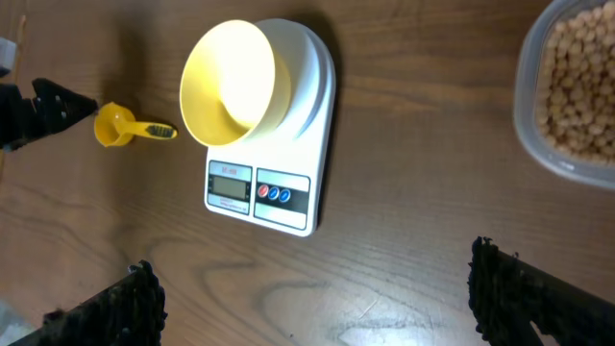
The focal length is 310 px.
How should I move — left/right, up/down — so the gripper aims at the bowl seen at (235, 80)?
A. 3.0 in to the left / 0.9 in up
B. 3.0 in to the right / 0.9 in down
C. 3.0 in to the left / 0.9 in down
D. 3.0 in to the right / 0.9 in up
A. 3.0 in to the left / 0.9 in up
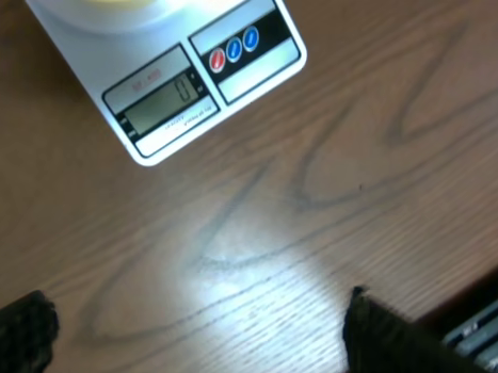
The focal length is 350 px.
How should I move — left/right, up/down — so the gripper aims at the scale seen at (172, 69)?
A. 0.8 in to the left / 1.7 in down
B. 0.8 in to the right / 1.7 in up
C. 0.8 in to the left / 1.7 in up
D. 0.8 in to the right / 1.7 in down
C. 0.8 in to the left / 1.7 in up
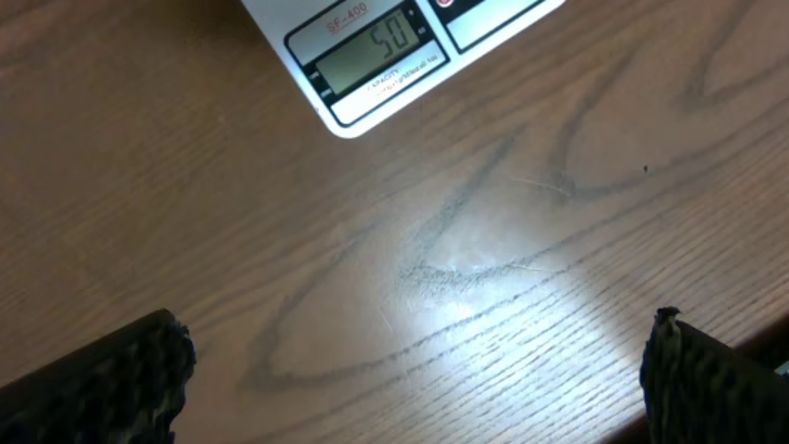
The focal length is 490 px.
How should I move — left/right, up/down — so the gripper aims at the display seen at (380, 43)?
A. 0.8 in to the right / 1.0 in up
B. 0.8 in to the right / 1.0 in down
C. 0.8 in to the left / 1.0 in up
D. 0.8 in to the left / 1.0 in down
C. 0.8 in to the left / 1.0 in up
